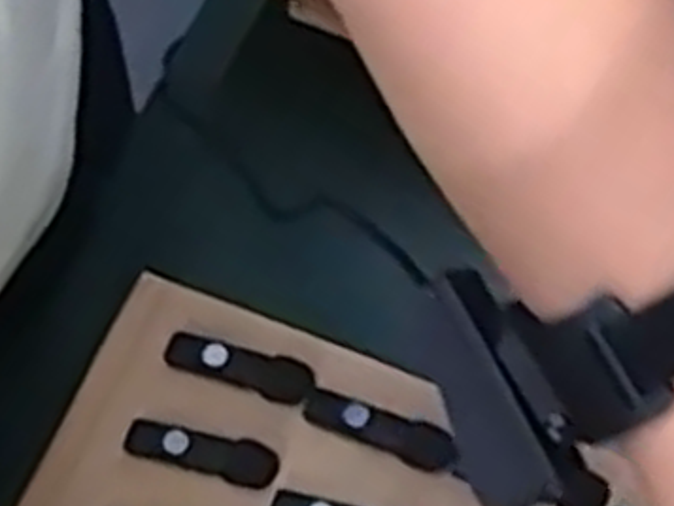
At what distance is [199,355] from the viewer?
58.7 centimetres

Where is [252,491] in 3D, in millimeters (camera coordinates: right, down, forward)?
(-34, 99, 561)

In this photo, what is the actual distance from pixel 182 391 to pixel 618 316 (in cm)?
29.4

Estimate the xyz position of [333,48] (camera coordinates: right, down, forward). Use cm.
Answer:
(-0.1, -9.7, 63.3)

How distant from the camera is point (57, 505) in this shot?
0.574 m

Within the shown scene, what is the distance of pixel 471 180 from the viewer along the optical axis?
337 millimetres

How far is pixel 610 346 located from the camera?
1.068 feet

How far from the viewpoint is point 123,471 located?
57.4 cm

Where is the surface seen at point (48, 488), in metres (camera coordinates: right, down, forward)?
(-0.120, 0.099, 0.580)

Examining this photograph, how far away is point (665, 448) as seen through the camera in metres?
0.325

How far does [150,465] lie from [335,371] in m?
0.086

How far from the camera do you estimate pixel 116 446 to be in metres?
0.578

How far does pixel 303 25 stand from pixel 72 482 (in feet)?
0.742

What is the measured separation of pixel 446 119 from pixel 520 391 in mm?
84

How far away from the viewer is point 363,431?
1.839 ft

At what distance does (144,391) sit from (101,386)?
2.1cm

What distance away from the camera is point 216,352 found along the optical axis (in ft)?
1.907
